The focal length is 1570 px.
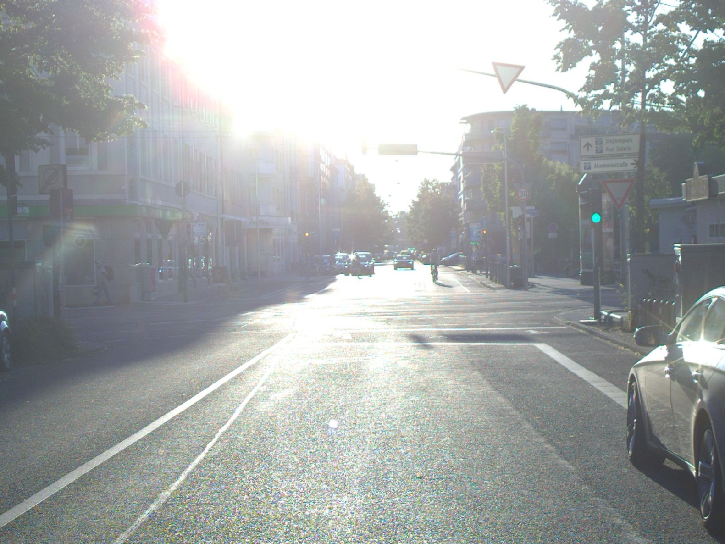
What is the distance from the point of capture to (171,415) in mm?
15447

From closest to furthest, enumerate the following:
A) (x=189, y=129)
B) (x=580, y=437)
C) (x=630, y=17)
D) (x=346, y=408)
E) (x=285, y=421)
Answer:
(x=580, y=437) < (x=285, y=421) < (x=346, y=408) < (x=630, y=17) < (x=189, y=129)

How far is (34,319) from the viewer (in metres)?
26.6

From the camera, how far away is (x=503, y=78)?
37.0 meters

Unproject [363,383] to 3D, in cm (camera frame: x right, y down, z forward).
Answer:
(1, 135, 1912)

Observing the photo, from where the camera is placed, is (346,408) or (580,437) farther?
(346,408)

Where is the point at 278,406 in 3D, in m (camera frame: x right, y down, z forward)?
(-0.87, 1.37, 16.22)

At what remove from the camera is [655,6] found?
31.2 m

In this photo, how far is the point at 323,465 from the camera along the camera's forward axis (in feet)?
38.1

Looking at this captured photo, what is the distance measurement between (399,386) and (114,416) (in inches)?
165

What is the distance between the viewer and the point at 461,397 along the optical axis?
17233mm

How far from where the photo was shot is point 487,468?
11.5 meters

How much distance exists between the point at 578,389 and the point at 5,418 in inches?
261

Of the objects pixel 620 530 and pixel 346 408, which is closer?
pixel 620 530

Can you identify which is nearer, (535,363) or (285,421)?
(285,421)

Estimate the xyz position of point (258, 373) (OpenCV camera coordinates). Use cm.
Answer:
(-138, 133, 2084)

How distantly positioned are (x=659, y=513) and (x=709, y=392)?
4.08 feet

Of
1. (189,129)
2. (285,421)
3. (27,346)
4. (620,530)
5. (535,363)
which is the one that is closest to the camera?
(620,530)

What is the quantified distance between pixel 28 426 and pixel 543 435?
4913 mm

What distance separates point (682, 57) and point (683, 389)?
911 inches

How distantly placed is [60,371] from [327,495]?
1395 centimetres

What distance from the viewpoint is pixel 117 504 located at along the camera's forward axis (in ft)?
31.5

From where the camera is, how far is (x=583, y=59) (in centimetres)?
3220
